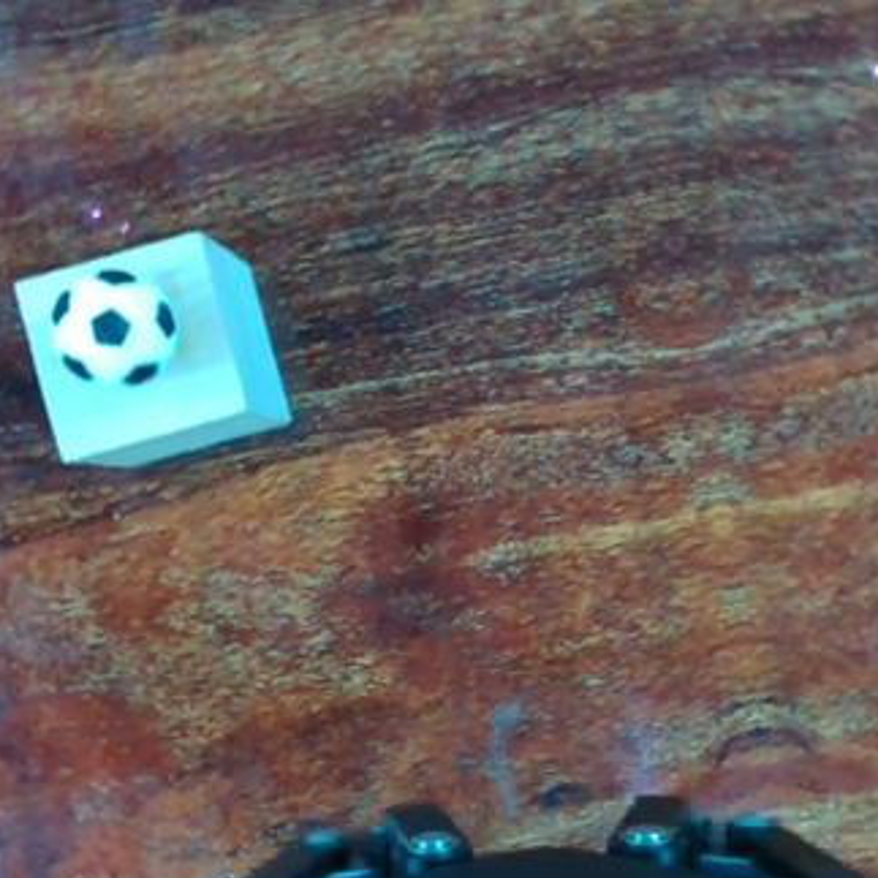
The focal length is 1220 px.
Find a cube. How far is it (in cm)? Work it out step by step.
Position in the image: (207, 403)
Opposite edges: (38, 384), (266, 321)
Size in the image = √((266 − 38)² + (384 − 321)²) = 237 px
Physical size ≈ 8.0 cm
Depth = focal length × physical size ÷ size in the image = 1220 × 8.0 ÷ 237 = 41.2 cm
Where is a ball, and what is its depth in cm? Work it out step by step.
Position in the image: (112, 313)
Opposite edges: (115, 270), (115, 381)
Size in the image = 381 − 270 = 111 px
Physical size ≈ 3.3 cm
Depth = focal length × physical size ÷ size in the image = 1220 × 3.3 ÷ 111 = 36.3 cm
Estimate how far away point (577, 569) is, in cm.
44.6
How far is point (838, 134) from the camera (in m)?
0.442
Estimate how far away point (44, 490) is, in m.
0.449
